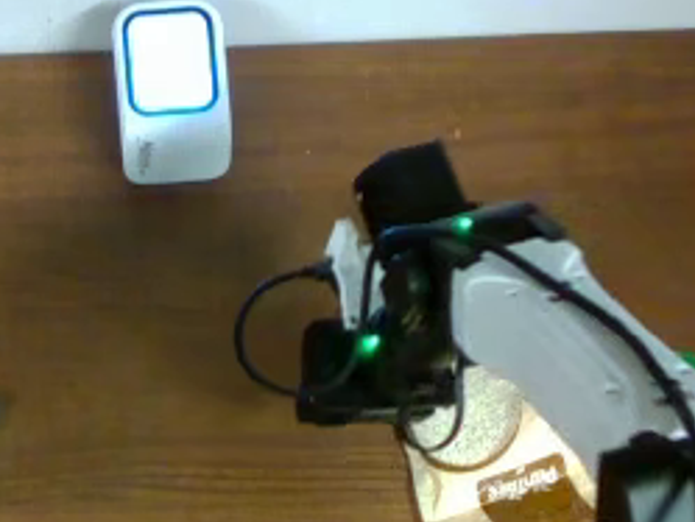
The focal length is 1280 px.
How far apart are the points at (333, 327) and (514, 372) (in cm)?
22.3
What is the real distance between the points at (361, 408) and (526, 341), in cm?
22.6
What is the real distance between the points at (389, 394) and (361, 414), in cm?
2.3
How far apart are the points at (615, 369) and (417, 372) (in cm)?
24.2
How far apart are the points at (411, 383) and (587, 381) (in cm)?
25.2
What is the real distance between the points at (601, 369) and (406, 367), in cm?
23.7
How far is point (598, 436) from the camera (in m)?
0.560
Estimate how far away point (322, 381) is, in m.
0.838
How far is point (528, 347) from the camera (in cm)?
62.0
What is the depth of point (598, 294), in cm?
62.1
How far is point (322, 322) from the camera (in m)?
0.853
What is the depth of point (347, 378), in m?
0.845
